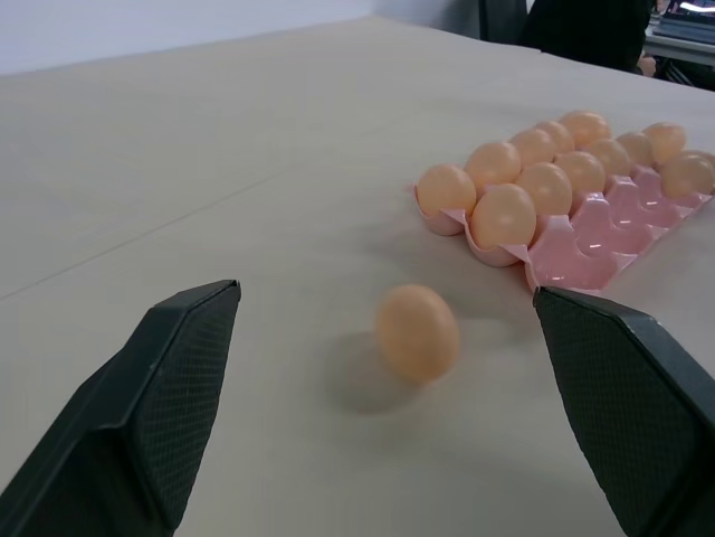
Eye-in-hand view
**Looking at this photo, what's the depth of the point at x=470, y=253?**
approximately 305mm

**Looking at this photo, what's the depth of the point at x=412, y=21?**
approximately 1015mm

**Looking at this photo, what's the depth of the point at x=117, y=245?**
approximately 272mm

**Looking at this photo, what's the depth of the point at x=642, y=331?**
approximately 71mm

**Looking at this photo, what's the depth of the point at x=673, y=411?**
approximately 61mm

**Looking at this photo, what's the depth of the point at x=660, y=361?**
approximately 65mm

